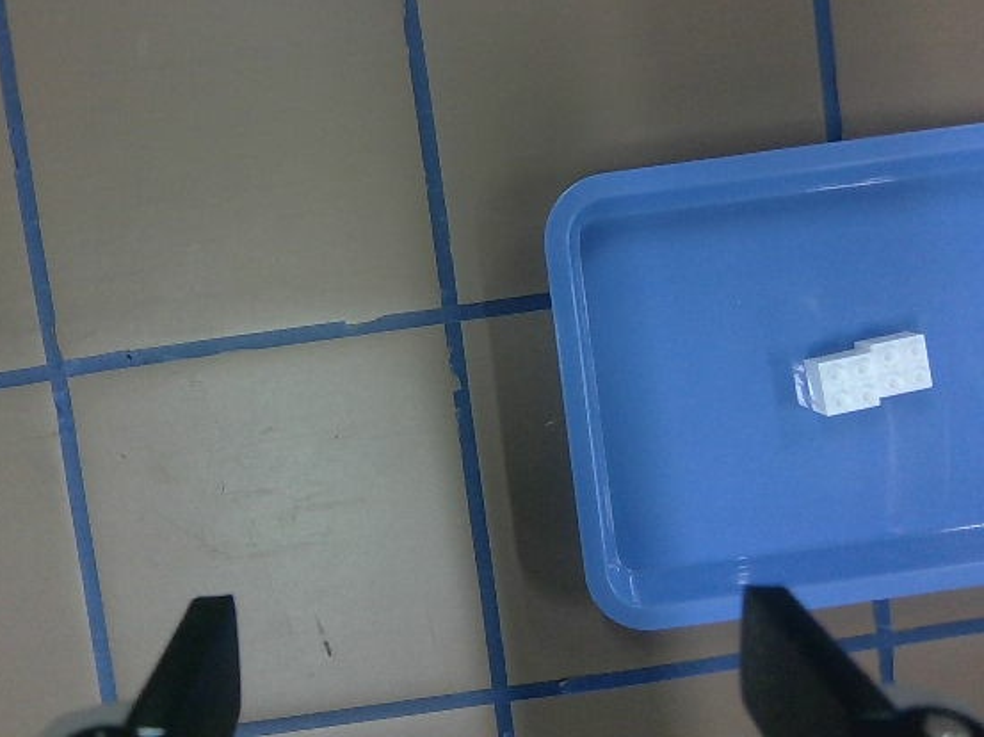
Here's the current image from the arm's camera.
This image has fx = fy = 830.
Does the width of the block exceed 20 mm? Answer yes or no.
Yes

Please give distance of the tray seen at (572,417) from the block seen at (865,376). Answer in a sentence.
My estimate is 172 mm.

